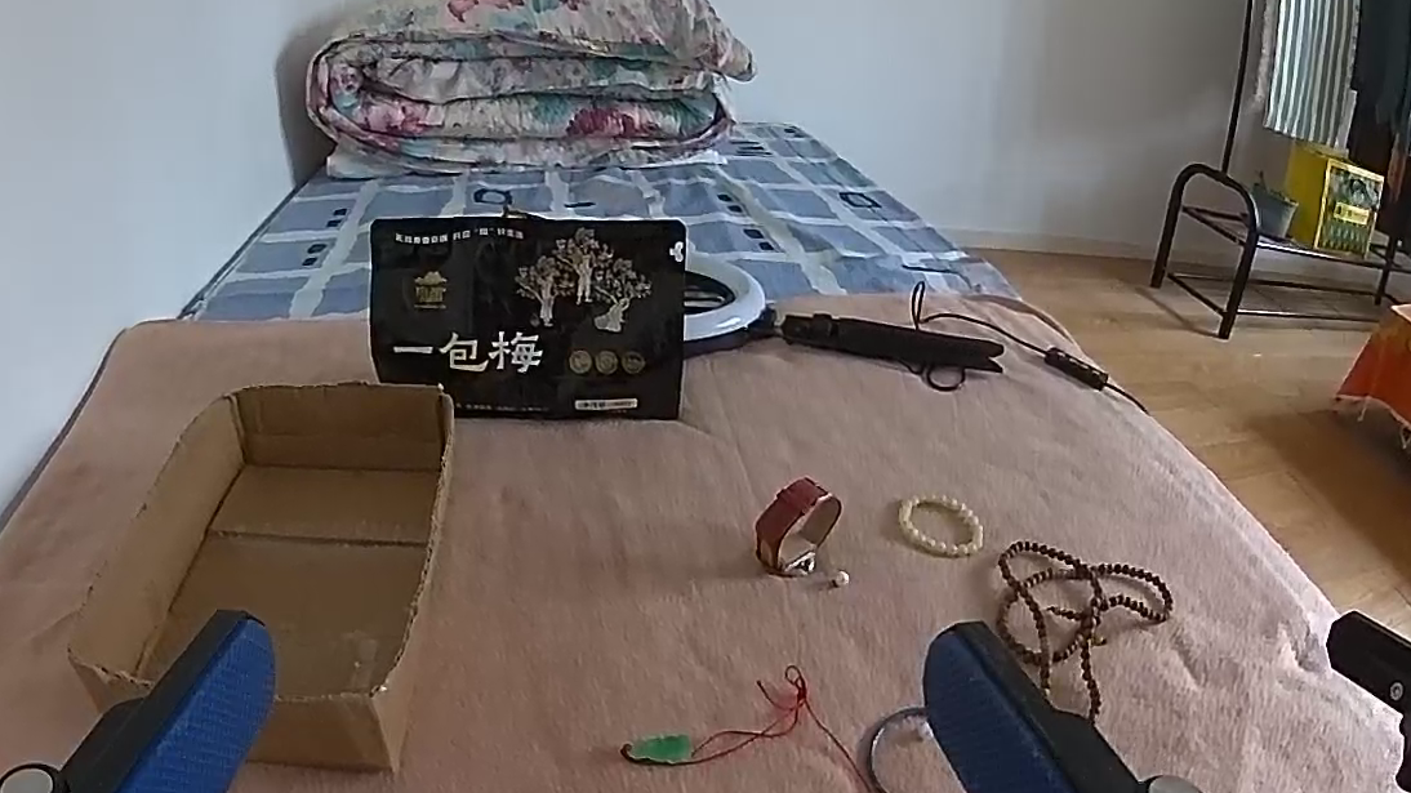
| the black snack bag width estimate | 14.8 cm |
| the black snack bag span | 23.5 cm |
| estimated depth of the black metal clothes rack | 140.3 cm |
| depth of the cardboard box near (298, 506) | 49.9 cm |
